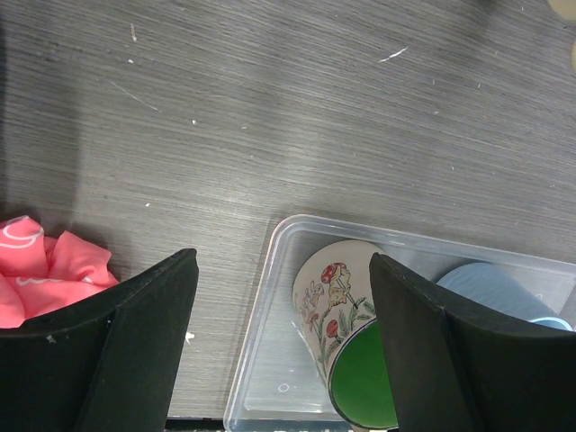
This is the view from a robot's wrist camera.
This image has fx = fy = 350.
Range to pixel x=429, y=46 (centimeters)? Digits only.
27.2

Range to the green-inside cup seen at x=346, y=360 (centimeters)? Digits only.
22.4

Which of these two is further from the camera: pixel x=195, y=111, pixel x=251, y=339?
pixel x=251, y=339

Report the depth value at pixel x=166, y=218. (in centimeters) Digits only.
27.8

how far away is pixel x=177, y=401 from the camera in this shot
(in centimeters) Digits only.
34.3

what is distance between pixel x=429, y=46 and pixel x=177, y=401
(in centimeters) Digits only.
38.9

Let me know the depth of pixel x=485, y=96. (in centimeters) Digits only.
29.6

